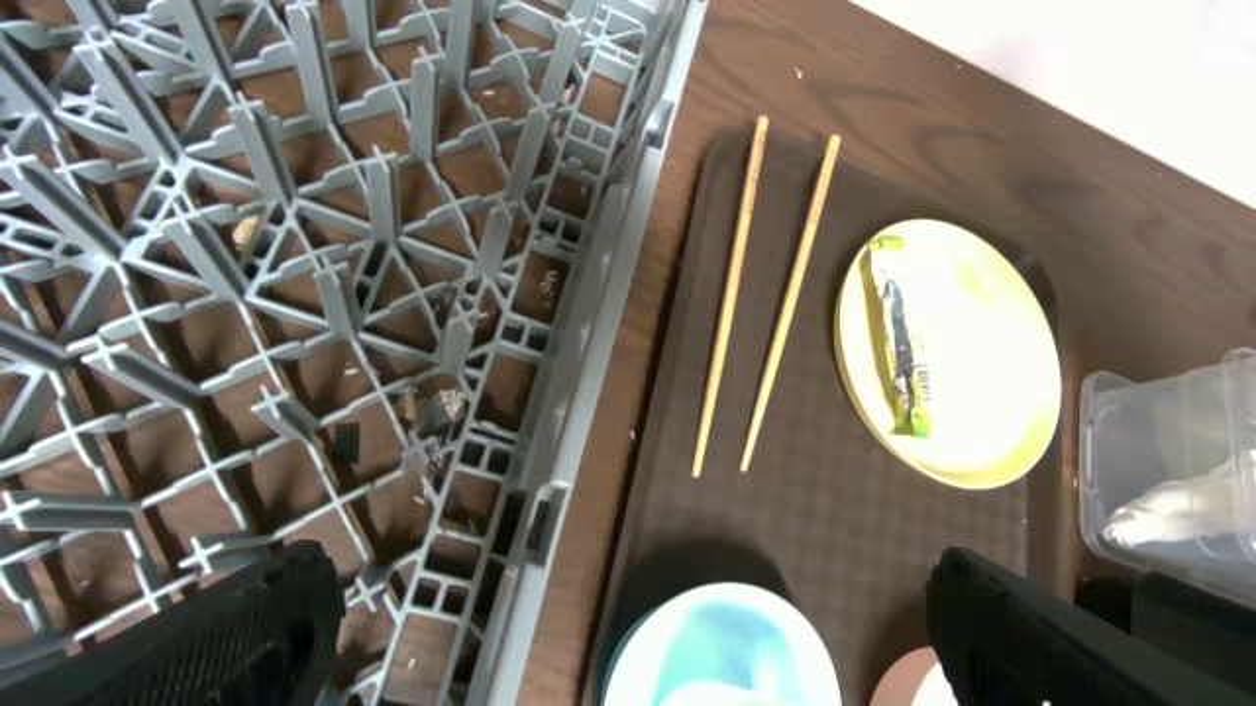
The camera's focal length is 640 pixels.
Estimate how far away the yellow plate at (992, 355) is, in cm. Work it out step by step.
Physical span ≈ 18.7 cm
Edge pixels: (861, 251), (1037, 462)
Span in the image = sqrt((1037 - 861)^2 + (462 - 251)^2) = 275 px
Depth = focal length * physical span / span in the image = 640 * 18.7 / 275 = 43.5 cm
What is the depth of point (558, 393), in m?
0.280
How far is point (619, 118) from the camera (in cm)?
39.5
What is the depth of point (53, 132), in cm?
29.0
